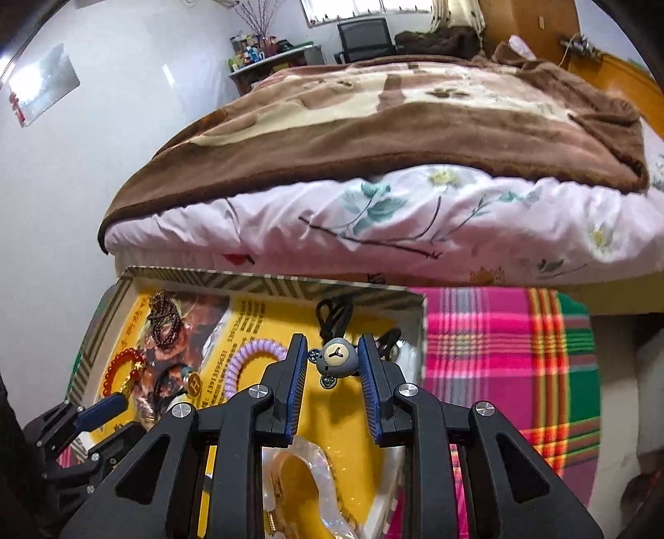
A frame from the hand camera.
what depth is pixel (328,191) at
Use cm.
Roughly 34.7 centimetres from the viewpoint.
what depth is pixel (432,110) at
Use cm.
Roughly 45.3 centimetres from the viewpoint.
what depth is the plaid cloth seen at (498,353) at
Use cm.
Roughly 12.7 centimetres from the viewpoint.
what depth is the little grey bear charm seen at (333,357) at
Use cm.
Roughly 11.1 centimetres from the viewpoint.
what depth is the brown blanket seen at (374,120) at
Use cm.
Roughly 45.5 centimetres from the viewpoint.
